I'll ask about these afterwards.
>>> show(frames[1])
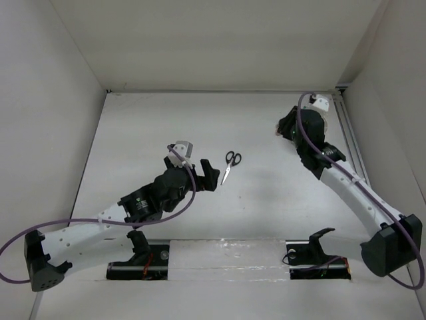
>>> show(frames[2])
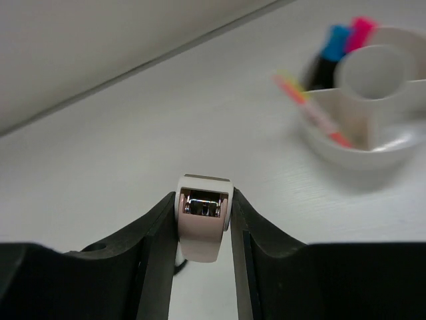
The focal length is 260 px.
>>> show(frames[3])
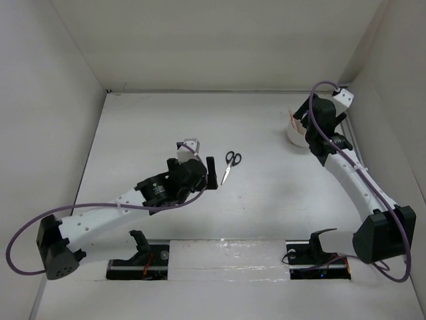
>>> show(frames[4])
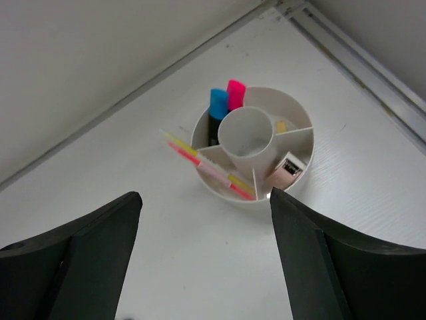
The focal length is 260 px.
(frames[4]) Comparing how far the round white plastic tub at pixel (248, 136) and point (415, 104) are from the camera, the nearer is the round white plastic tub at pixel (248, 136).
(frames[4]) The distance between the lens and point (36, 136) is 0.509 metres.
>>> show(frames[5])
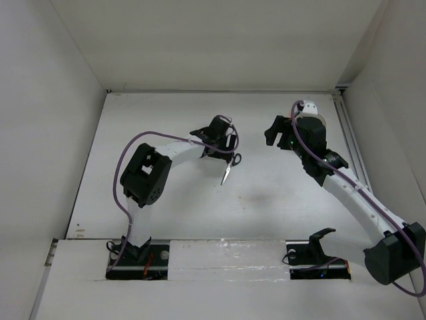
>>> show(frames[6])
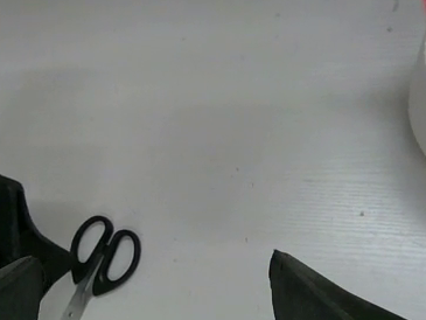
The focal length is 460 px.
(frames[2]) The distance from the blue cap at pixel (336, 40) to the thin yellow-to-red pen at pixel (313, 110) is 0.082 metres.
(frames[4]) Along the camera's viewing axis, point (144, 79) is 0.523 metres out.
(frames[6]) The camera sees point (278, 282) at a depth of 0.139 metres.
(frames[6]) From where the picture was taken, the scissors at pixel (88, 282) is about 0.373 metres away.
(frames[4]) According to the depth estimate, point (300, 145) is 0.299 metres from the camera.
